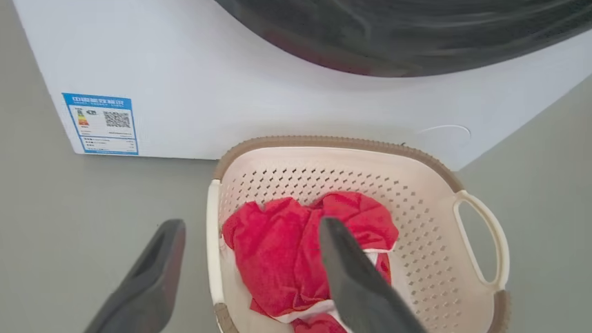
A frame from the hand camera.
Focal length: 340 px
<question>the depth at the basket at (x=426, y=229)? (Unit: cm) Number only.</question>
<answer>43.7</answer>
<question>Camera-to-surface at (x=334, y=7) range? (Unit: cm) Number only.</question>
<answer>27.4</answer>
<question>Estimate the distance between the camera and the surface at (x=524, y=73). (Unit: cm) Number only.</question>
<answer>40.0</answer>
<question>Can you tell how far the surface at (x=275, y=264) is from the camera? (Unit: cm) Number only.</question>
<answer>40.7</answer>
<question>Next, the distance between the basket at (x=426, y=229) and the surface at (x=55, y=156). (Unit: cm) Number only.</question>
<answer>49.5</answer>
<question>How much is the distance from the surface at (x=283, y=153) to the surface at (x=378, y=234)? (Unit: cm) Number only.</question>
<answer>14.7</answer>
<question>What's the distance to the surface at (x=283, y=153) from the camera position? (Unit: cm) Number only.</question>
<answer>38.4</answer>
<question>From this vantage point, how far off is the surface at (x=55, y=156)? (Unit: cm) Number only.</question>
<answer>41.7</answer>
